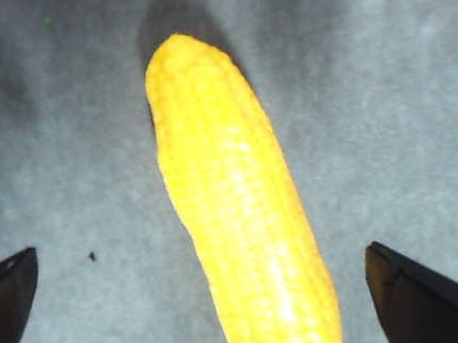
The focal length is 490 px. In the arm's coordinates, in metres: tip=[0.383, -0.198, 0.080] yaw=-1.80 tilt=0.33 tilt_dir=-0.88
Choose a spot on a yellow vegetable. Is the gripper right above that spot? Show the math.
Yellow vegetable: at (230, 183)
Where the gripper would land: (176, 222)
Offset right in the picture ≈ 0.016 m
Offset up in the picture ≈ 0.017 m
Picture right, in the arm's axes = (cos(yaw), sin(yaw)) = (cos(-1.80), sin(-1.80)) = (-0.227, -0.974)
Picture up, in the arm's axes = (-sin(yaw), cos(yaw)) = (0.974, -0.227)
Move = offset right * picture right + offset up * picture up = 0.016 * (-0.227, -0.974) + 0.017 * (0.974, -0.227) = (0.013, -0.019) m
Target = tip + move = (0.383, -0.198) + (0.013, -0.019) = (0.396, -0.217) m
Length of the move = sqrt(0.013^2 + (-0.019)^2) = 0.023 m
Lined up (within 0.02 m)? 0.023 >= 0.02, so no
